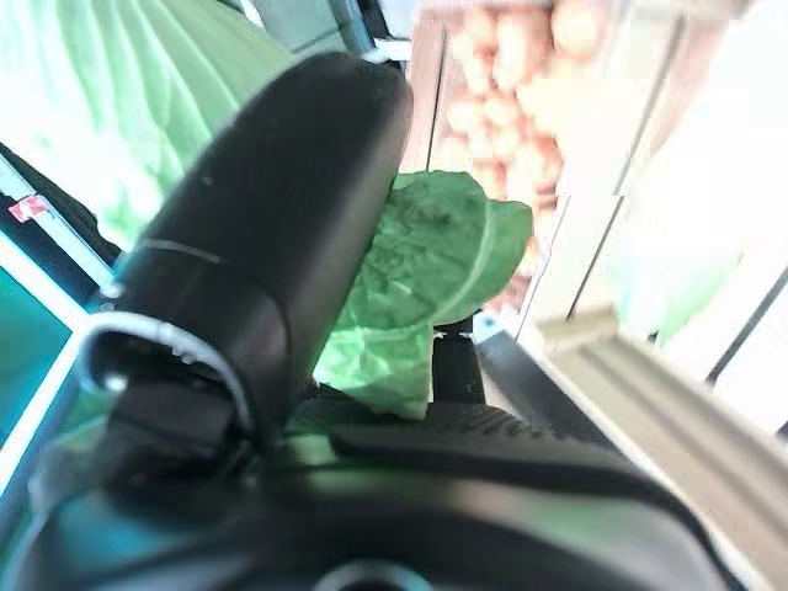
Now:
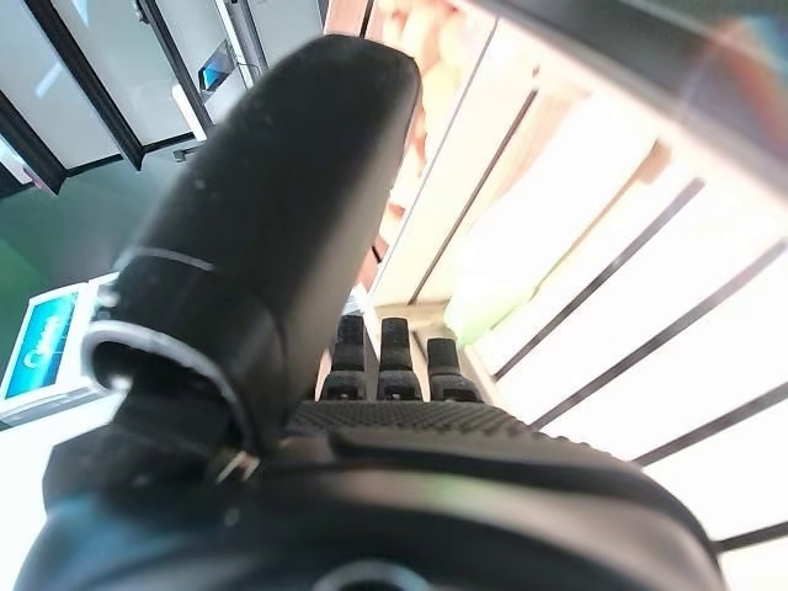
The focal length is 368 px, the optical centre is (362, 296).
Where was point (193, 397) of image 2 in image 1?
on the gripper
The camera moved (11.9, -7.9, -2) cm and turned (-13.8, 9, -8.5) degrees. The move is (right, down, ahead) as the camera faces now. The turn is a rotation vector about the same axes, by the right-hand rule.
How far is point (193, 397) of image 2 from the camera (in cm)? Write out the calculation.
Match in image 1: it moves with the camera, so can't triangulate
Depth by eye: about 5.5 cm
